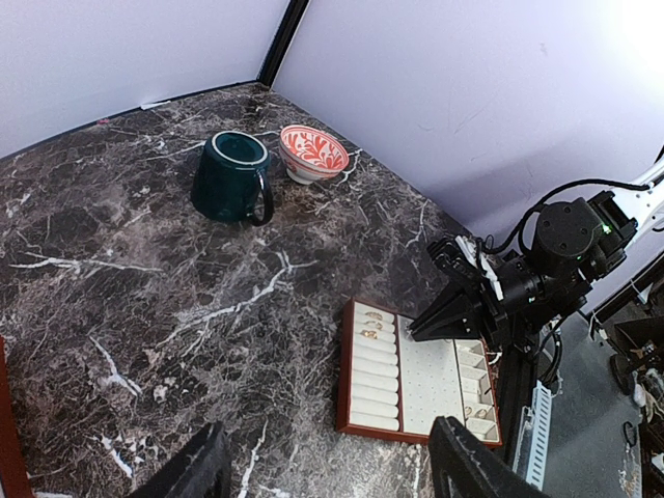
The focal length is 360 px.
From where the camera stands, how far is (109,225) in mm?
352

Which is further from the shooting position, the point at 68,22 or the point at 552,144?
the point at 552,144

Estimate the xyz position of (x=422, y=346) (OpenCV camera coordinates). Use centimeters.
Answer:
(11.8, 11.3, 40.3)

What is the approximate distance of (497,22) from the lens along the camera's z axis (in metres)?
0.538

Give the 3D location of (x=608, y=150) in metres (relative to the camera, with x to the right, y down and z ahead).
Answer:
(0.574, -0.200, 0.537)

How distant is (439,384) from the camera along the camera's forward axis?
0.374m

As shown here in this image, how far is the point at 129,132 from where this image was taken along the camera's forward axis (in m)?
0.466

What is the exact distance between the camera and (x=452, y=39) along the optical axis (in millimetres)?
598

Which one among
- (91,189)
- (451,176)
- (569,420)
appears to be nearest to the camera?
(91,189)

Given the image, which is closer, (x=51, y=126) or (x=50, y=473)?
(x=50, y=473)

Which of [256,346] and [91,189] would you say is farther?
[91,189]

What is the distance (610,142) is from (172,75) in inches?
33.87

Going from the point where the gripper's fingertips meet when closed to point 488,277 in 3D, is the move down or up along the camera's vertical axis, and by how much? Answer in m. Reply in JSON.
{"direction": "up", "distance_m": 0.027}

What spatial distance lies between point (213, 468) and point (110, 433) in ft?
0.766

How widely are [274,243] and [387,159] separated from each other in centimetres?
45.4

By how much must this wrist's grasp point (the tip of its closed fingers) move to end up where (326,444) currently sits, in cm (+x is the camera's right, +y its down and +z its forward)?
(0.0, 12.8, 20.9)

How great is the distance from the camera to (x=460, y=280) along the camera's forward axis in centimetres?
32.5

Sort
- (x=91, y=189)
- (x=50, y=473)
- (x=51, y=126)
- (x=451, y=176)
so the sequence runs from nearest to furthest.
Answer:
1. (x=50, y=473)
2. (x=91, y=189)
3. (x=51, y=126)
4. (x=451, y=176)

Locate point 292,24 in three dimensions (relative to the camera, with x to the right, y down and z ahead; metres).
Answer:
(-0.073, -0.529, 0.718)

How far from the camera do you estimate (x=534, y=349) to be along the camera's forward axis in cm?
51.6

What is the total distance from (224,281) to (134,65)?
400 millimetres

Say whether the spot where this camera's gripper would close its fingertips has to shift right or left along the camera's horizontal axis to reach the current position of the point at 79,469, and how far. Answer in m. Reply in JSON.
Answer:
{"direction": "left", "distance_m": 0.192}

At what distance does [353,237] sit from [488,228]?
402mm

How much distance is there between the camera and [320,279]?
0.438m

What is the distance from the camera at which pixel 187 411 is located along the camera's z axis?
0.270 m

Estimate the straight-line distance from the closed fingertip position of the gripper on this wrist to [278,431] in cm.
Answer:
23.3

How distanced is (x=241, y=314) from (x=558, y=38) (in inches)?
28.60
